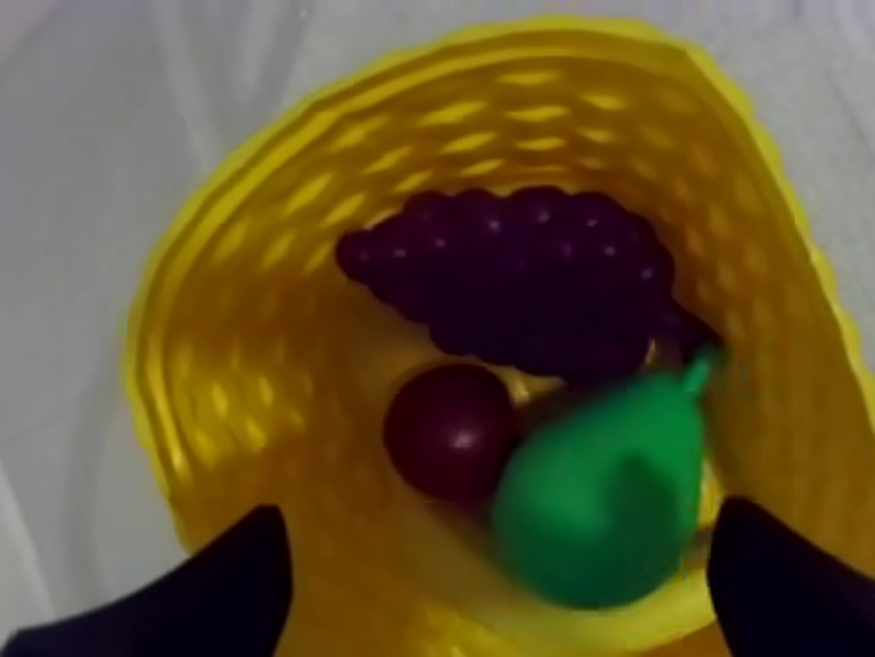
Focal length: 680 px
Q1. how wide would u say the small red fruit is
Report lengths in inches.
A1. Side to side, the width of the small red fruit is about 1.7 in.

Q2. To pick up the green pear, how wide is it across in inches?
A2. Measured across, the green pear comes to 2.6 in.

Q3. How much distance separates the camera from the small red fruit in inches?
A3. The distance between the camera and the small red fruit comes out to 8.9 in.

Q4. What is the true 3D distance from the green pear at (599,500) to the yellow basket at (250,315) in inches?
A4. Taking depth into account, the green pear and the yellow basket are 5.0 in apart.

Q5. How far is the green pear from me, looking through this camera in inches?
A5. Along the camera's viewing axis, the green pear is 8.2 in out.

